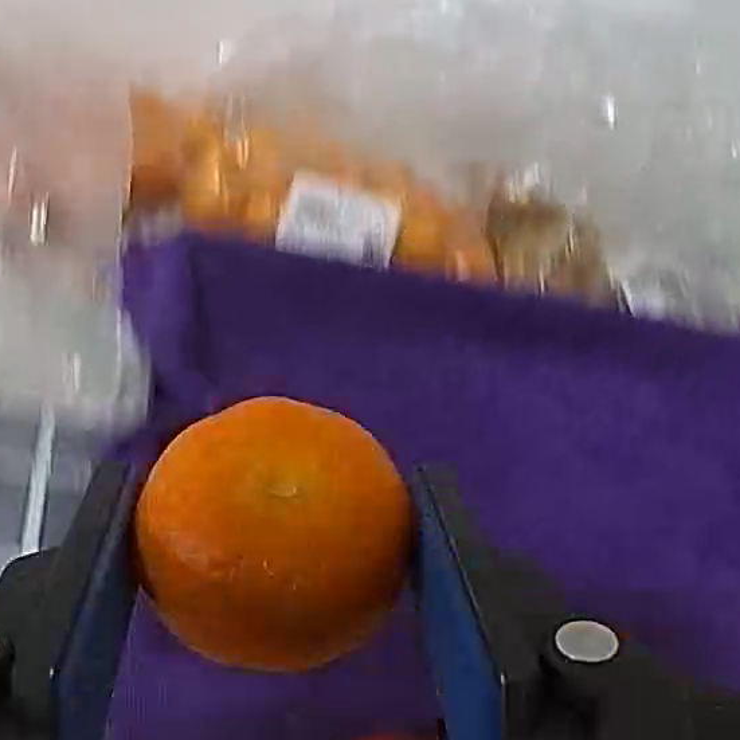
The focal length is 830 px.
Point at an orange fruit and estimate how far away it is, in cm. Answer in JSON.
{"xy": [274, 516], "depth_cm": 10.0}
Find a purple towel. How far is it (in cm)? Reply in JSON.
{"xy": [662, 468], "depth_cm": 35.2}
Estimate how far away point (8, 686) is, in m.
0.072
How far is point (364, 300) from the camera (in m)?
0.371
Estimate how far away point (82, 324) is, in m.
0.316
